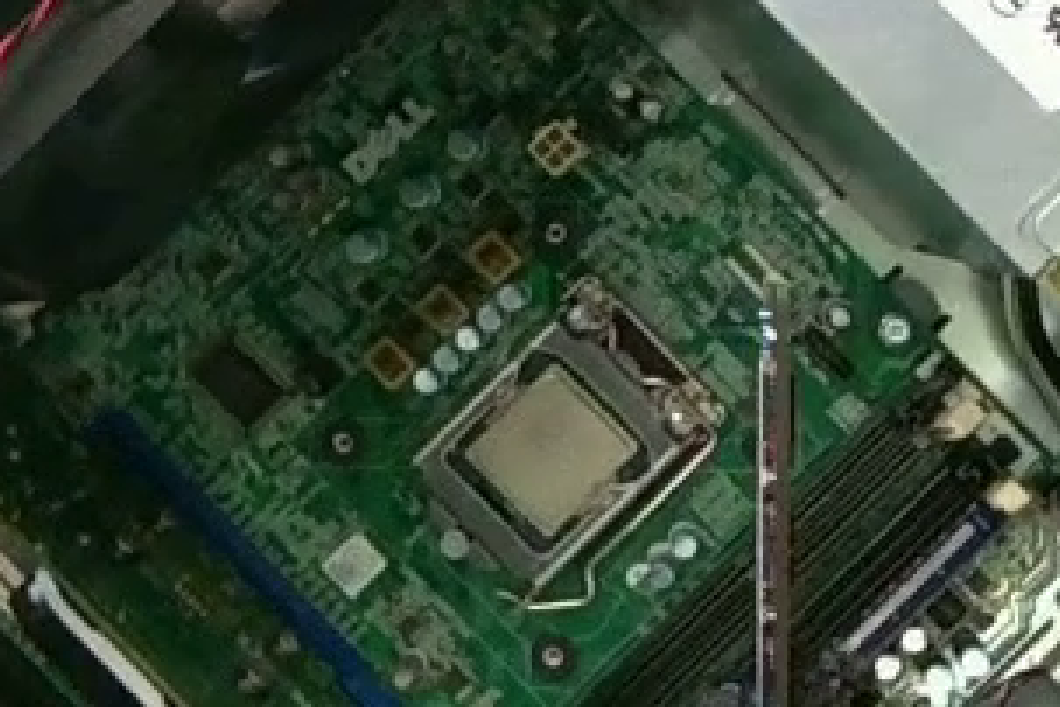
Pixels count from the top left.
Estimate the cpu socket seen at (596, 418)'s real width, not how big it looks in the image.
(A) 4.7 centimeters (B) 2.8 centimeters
A
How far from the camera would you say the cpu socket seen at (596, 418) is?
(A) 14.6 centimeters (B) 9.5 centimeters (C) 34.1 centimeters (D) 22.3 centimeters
C
